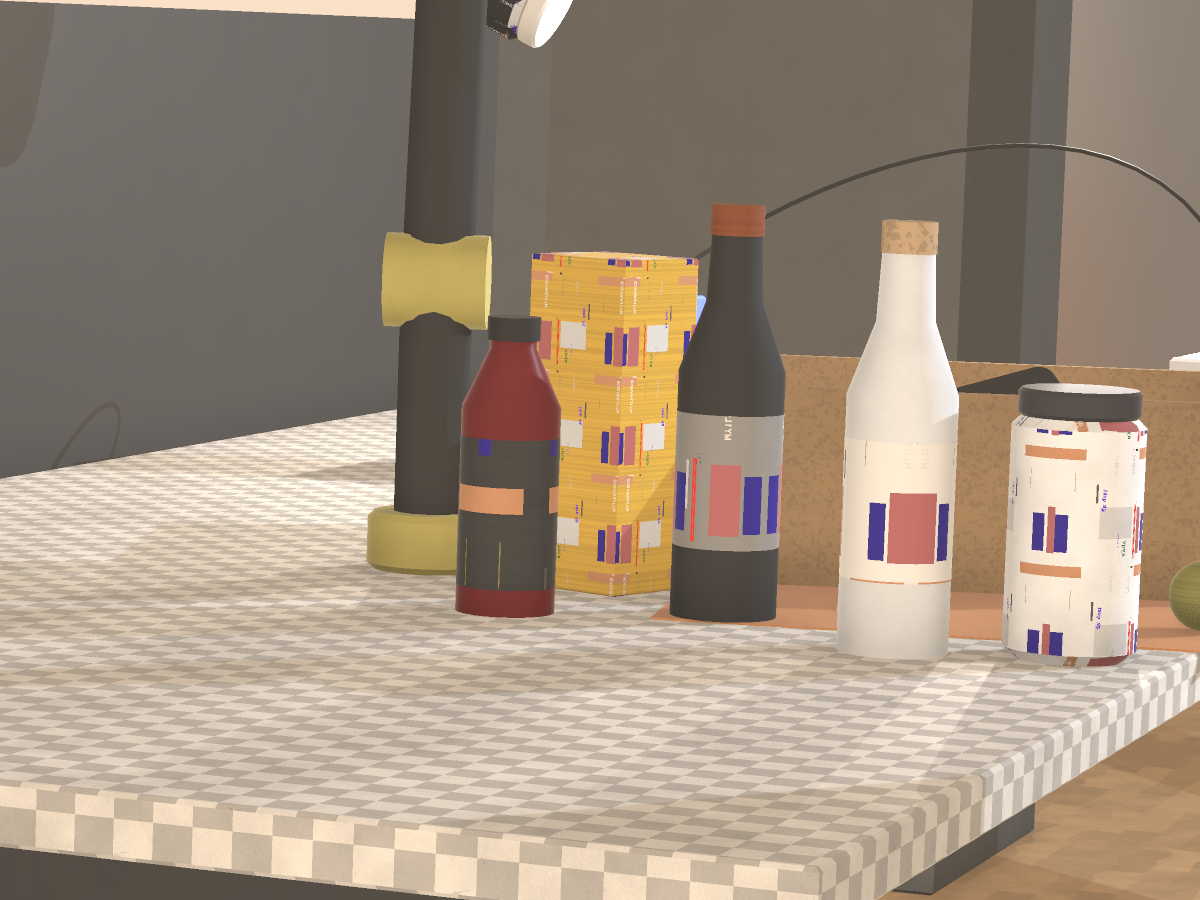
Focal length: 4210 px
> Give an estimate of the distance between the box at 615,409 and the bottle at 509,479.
0.12 meters
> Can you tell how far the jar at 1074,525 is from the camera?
2.22 meters
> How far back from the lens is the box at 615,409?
2.43 meters
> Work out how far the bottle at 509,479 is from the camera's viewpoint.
2.33 meters
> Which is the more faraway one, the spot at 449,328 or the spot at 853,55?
The spot at 853,55
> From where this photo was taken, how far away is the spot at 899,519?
2.23 meters
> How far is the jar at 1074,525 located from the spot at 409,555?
0.46 meters
